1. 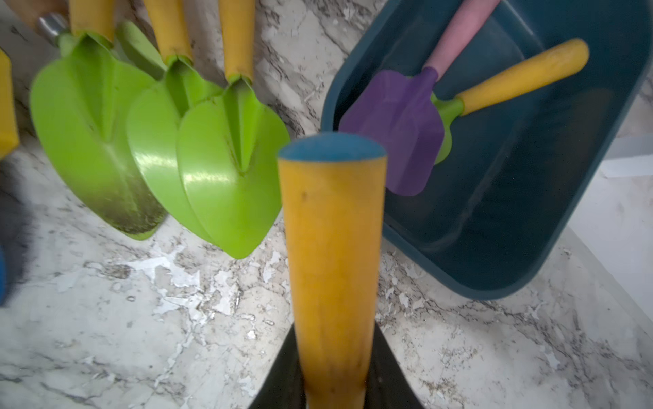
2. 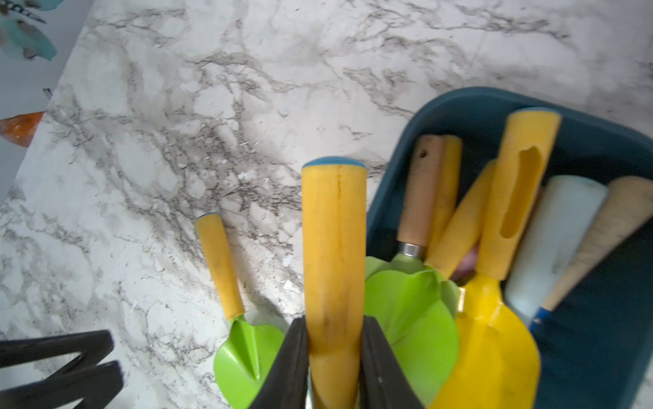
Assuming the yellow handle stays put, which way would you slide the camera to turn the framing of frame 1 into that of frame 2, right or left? right
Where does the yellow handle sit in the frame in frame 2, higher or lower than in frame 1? lower
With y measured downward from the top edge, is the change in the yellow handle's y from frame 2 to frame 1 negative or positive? negative
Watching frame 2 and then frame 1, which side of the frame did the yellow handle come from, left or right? left
